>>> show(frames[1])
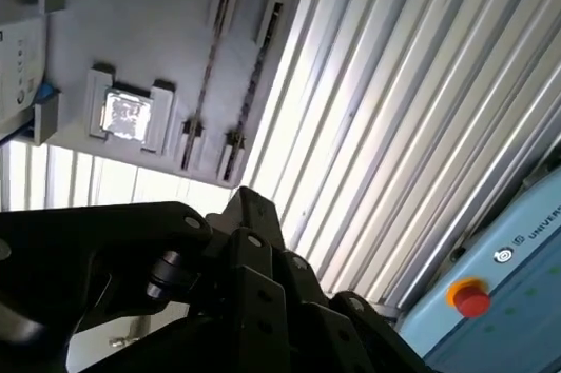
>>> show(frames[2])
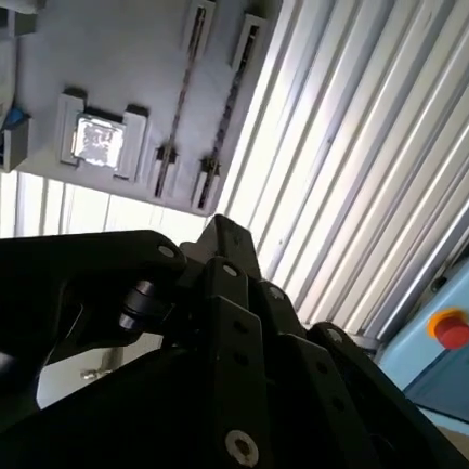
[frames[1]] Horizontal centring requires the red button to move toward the left.
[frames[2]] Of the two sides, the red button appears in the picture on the right.
